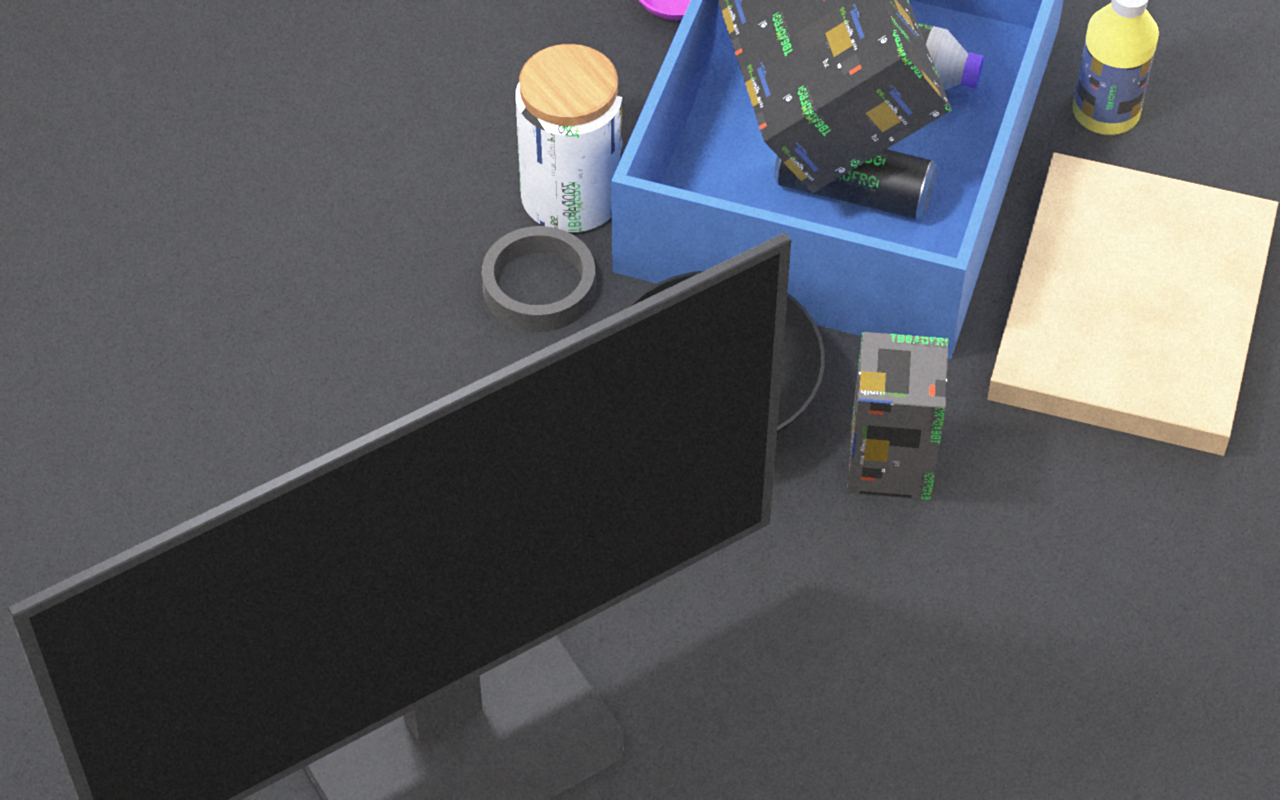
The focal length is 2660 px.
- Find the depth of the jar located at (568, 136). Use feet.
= 7.2
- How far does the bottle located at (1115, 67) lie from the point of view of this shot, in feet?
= 7.6
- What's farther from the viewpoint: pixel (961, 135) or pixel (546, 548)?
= pixel (961, 135)
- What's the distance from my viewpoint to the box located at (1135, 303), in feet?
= 7.3
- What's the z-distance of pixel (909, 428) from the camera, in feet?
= 6.8
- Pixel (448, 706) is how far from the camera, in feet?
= 6.5
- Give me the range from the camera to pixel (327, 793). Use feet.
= 6.5
